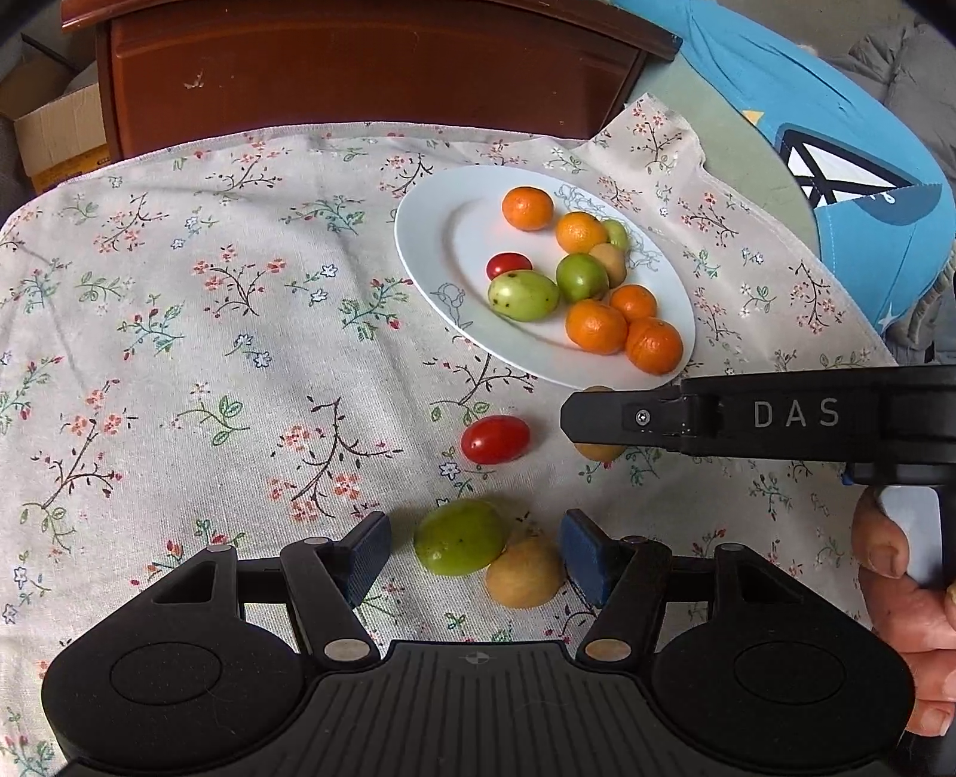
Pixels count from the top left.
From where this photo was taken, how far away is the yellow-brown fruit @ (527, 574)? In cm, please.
Approximately 14.9 cm.
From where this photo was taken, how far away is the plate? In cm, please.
Approximately 24.4 cm.
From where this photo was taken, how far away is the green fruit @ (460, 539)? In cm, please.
Approximately 15.1 cm.
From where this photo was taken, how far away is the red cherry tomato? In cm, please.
Approximately 18.3 cm.
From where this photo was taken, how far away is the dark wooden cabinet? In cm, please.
Approximately 23.9 cm.
